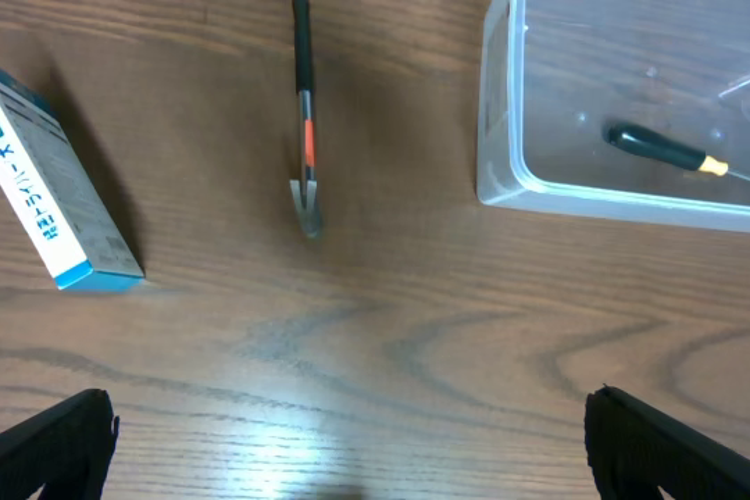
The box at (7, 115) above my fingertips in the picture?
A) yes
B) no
A
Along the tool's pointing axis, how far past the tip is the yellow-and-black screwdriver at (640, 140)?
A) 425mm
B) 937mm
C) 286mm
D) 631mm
C
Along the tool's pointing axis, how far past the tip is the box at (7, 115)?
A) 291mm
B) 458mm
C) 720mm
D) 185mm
D
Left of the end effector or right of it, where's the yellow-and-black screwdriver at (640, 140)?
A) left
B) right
B
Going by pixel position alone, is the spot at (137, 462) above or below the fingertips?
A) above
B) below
B
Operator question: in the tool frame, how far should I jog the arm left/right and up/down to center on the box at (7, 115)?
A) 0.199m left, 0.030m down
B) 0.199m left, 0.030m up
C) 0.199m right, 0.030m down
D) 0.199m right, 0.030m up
B
